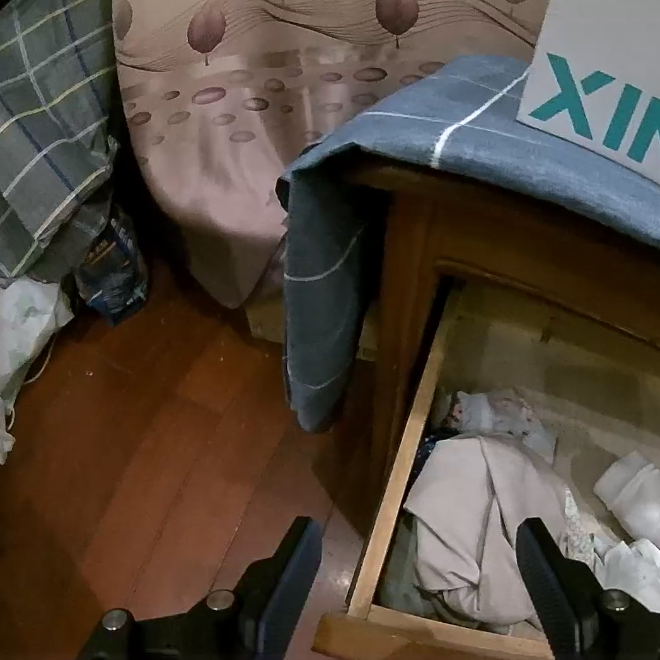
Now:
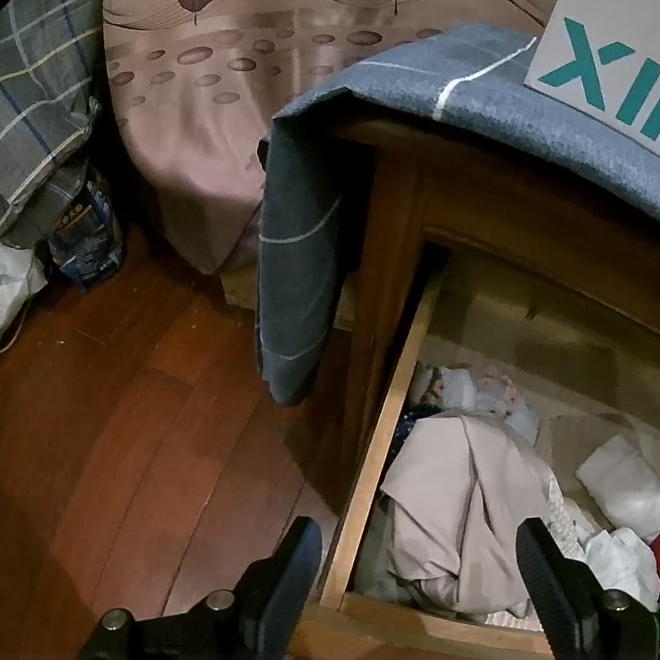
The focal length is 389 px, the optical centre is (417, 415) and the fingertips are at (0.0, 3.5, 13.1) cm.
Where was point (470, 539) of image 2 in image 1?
[489, 551]
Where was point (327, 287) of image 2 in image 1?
[349, 318]
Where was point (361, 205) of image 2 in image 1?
[378, 243]
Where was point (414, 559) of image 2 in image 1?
[436, 571]
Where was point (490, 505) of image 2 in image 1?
[508, 519]
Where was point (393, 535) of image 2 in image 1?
[417, 549]
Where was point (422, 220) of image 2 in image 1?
[436, 254]
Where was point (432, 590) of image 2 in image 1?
[454, 601]
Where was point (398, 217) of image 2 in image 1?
[413, 253]
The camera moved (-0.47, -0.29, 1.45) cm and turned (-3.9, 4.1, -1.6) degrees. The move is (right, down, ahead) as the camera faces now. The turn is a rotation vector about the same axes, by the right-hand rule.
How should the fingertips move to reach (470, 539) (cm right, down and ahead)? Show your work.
Same point in image 1: (489, 551)
Lens distortion: too large to triangulate
Depth by eye ≈ 18.6 cm
Right of the camera ≈ 2.6 cm
Down from the camera ≈ 6.2 cm
Offset = (right, down, depth) − fingertips = (2.6, 6.2, 18.6) − (0.0, 3.5, 13.1) = (2.6, 2.7, 5.5) cm
Would closing now pinch that exact spot? no
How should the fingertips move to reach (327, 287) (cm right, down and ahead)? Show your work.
Same point in image 1: (349, 318)
Lens distortion: small
Without the rotation = (349, 318) rotated by (3.9, -4.1, 1.6) degrees = (321, 285)
Disparity in x = 321 − 327 = -6 px, too small to triangulate
Depth by eye ≈ 23.0 cm
Right of the camera ≈ -5.7 cm
Down from the camera ≈ -8.1 cm
Offset = (right, down, depth) − fingertips = (-5.7, -8.1, 23.0) − (0.0, 3.5, 13.1) = (-5.7, -11.6, 9.9) cm
Would closing now pinch that exact spot? no
